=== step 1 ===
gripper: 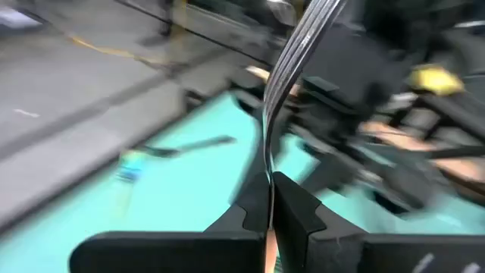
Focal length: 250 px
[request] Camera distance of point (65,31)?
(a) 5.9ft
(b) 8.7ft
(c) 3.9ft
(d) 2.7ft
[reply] b
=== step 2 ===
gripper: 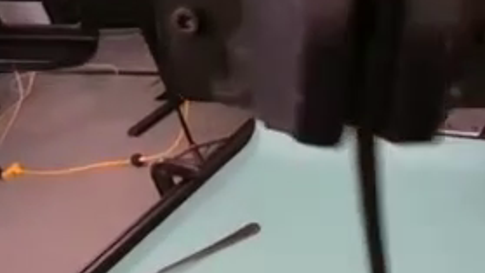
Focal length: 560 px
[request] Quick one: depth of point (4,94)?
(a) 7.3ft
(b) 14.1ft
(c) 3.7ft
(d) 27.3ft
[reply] b
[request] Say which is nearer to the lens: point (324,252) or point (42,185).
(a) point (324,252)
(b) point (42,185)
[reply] a
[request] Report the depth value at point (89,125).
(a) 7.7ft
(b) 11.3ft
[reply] b
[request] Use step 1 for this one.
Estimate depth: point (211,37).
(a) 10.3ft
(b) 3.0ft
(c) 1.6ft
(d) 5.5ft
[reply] a
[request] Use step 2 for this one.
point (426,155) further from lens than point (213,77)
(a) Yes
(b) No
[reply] a
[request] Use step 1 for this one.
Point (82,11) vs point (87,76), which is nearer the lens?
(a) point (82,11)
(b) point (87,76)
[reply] b
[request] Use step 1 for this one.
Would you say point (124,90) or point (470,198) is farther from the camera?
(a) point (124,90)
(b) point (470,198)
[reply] a
